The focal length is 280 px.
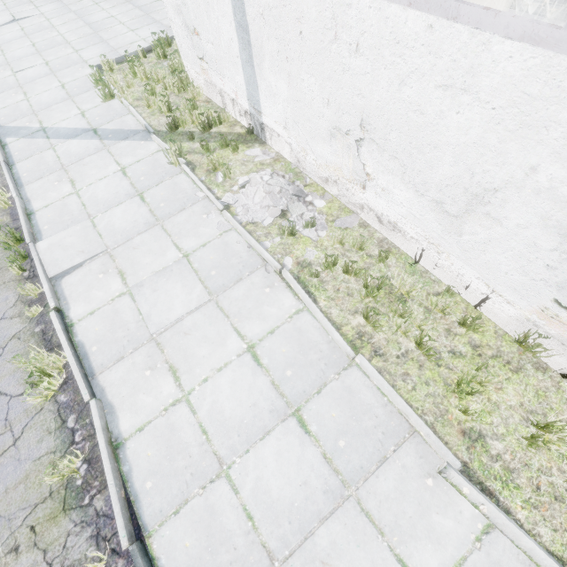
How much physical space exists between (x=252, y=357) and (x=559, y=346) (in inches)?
143

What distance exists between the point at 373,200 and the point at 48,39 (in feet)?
44.5

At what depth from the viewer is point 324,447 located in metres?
3.25

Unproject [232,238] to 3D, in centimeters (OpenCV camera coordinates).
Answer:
(-88, -77, 489)

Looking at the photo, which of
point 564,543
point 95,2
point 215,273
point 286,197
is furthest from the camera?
point 95,2

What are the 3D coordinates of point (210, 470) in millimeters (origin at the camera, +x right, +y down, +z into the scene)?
(-832, 2133, 3227)

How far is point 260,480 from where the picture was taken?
3.14 meters

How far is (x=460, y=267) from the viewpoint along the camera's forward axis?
375cm

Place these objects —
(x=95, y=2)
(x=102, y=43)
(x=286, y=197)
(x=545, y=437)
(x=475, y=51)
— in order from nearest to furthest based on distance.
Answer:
(x=475, y=51) < (x=545, y=437) < (x=286, y=197) < (x=102, y=43) < (x=95, y=2)

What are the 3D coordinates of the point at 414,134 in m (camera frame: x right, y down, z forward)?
(1.48, -1.69, 3.20)

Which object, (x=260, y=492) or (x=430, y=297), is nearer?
(x=260, y=492)

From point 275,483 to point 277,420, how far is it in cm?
62

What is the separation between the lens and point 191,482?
319cm

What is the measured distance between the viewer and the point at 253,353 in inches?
152

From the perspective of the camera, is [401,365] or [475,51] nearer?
[475,51]

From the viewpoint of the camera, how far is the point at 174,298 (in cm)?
436

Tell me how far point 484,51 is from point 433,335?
299 cm

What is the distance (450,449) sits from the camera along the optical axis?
314 centimetres

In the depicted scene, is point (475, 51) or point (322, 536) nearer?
point (475, 51)

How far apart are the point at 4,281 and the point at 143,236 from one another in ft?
7.88

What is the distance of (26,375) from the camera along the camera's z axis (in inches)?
156

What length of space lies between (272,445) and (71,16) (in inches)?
661

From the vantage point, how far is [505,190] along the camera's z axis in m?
2.75
